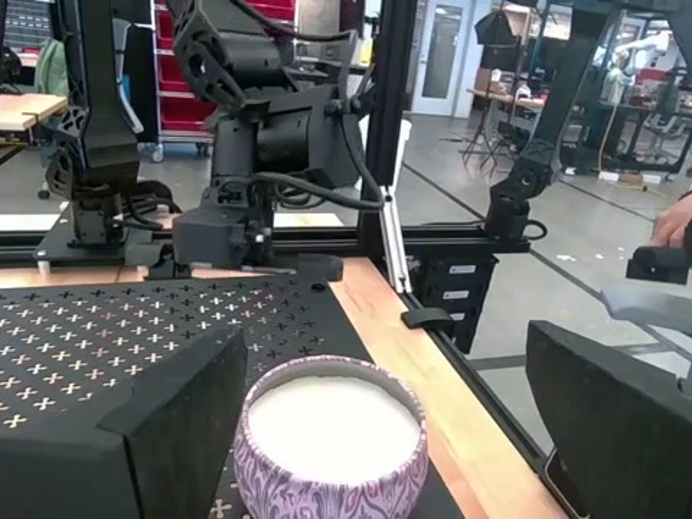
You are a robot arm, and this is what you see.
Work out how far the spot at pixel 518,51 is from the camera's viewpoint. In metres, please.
4.39

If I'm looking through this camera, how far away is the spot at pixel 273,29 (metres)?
0.41

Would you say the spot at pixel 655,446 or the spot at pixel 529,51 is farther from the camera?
spot at pixel 529,51

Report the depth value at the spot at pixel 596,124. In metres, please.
4.73

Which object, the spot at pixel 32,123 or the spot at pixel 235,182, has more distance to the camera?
spot at pixel 32,123

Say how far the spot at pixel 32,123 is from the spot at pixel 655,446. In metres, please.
2.05

